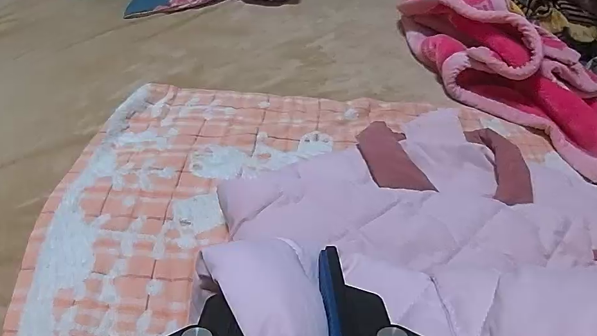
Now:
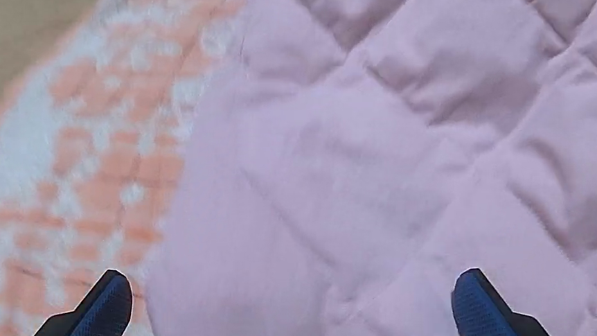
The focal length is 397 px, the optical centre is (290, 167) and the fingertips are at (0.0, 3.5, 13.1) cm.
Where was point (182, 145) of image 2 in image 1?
[185, 251]
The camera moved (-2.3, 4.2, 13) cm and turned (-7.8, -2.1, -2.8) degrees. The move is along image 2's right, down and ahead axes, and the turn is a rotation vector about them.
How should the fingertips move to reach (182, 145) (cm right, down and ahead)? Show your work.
In image 1: (185, 251)
Lens distortion: too large to triangulate
Depth ≈ 25.8 cm
Right of the camera ≈ -7.3 cm
Down from the camera ≈ -1.5 cm
Offset = (right, down, depth) - fingertips = (-7.3, -1.5, 25.8) - (0.0, 3.5, 13.1) = (-7.3, -5.0, 12.7) cm
Between the fingers? no
